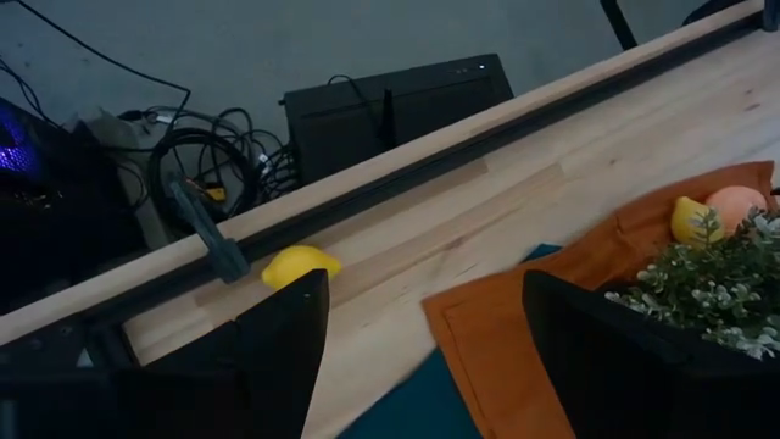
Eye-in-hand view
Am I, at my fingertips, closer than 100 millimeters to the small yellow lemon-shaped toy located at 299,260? No
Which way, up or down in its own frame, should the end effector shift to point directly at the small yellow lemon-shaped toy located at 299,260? Down
